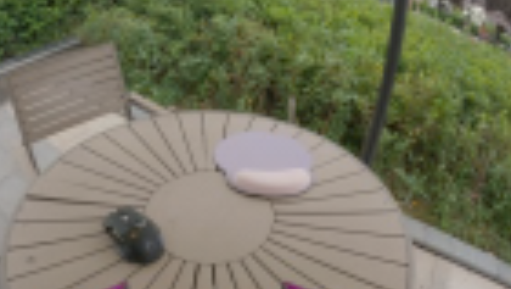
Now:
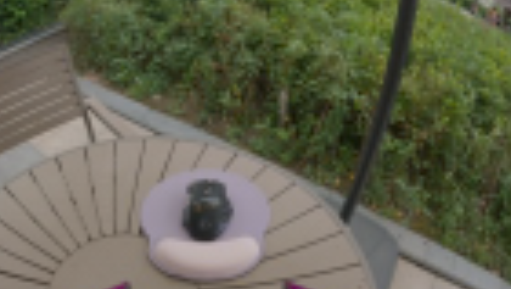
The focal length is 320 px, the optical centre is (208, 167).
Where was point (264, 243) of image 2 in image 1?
[312, 175]
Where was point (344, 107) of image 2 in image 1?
[347, 111]
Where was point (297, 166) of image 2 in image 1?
hidden
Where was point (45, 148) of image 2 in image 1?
[66, 151]
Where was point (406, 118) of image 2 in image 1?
[402, 119]
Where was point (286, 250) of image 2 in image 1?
[328, 180]
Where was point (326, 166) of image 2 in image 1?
hidden
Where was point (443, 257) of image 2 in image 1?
[441, 240]
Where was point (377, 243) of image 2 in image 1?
hidden
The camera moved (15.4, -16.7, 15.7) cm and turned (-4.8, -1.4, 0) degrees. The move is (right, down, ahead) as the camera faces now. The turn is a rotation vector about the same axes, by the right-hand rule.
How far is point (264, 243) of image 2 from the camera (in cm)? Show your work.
Same point in image 1: (312, 175)
Lens distortion: small
Corrected for the turn = (312, 175) rotated by (4.8, 1.4, 0) degrees = (321, 148)
Disparity in y = 148 − 243 = -95 px
Pixels from centre = 148 − 167 = -19 px
Depth = (focal length × move down − pixels from centre × move ahead) ÷ disparity = (320 × (-16.7) − (-19) × 15.7) ÷ (-95) = (-5344 − (-298.3)) ÷ (-95) = -5045.7 ÷ (-95) = 53.1 cm
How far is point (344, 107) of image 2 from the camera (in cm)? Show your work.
Same point in image 1: (347, 111)
Lens distortion: too large to triangulate
Depth ≈ 151.0 cm
